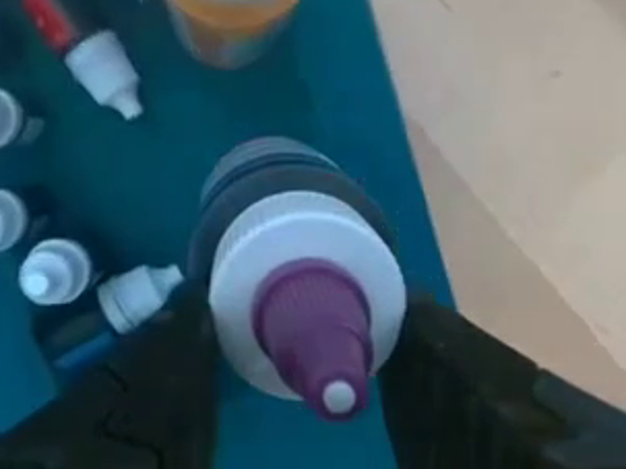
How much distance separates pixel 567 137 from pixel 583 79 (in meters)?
0.019

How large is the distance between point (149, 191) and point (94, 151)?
21 millimetres

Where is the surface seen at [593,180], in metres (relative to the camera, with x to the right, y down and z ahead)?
(0.090, -0.018, 0.228)

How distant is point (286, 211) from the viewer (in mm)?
92

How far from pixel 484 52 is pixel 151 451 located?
190 mm

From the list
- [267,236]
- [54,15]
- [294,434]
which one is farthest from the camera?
[54,15]

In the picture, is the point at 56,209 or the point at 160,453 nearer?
the point at 160,453

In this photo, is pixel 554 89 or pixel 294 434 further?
pixel 554 89

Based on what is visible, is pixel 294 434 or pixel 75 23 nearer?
pixel 294 434

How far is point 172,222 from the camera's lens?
0.209 metres

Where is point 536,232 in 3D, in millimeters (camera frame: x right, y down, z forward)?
(72, -1, 227)

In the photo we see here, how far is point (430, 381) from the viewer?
8.2 cm

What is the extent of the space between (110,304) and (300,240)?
4.81 inches

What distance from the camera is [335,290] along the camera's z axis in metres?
0.087

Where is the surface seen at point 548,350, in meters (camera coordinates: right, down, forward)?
(0.077, 0.038, 0.232)

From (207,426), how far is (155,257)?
0.130 m

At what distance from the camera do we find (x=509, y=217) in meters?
0.225

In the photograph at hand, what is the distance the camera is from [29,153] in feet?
0.651

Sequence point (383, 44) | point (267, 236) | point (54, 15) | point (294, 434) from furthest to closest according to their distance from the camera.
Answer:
point (383, 44)
point (54, 15)
point (294, 434)
point (267, 236)

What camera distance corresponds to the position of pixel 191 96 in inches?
8.09

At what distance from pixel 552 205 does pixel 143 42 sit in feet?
0.463

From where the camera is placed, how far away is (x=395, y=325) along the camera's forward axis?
0.093 metres

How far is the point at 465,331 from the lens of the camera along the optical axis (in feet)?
0.290
